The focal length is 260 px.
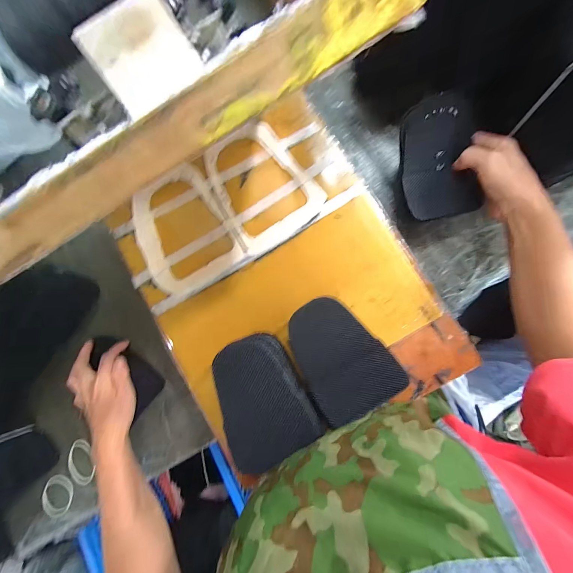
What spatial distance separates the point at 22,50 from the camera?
437mm

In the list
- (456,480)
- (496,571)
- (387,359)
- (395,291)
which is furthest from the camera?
(395,291)

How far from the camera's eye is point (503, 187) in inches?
11.41

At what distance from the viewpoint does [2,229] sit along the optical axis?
156mm

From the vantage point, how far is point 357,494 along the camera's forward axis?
186 mm

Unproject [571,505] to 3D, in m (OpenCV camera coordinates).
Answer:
(0.169, 0.129, 0.152)

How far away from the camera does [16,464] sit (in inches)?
15.34

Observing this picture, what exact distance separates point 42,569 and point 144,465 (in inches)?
22.44

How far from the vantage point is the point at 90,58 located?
0.274m

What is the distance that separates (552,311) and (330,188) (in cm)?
29.6

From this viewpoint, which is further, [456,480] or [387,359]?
[387,359]

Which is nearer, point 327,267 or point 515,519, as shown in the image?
point 515,519

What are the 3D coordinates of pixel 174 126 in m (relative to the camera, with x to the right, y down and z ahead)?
(-0.066, -0.094, 0.152)

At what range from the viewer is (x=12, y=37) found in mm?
424

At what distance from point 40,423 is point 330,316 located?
1.655 feet

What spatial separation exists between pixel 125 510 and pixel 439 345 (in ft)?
1.472

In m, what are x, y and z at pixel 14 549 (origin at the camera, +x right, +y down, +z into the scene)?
(-0.434, 0.420, 0.412)

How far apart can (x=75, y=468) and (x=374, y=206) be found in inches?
24.81

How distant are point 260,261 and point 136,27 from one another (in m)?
0.282

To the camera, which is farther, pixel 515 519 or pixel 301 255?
pixel 301 255

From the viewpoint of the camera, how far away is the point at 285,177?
0.377 metres

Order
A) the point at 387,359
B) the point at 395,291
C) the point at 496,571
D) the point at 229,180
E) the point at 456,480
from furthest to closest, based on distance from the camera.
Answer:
the point at 229,180 > the point at 395,291 > the point at 387,359 > the point at 456,480 > the point at 496,571

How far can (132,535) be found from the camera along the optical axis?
1.027ft
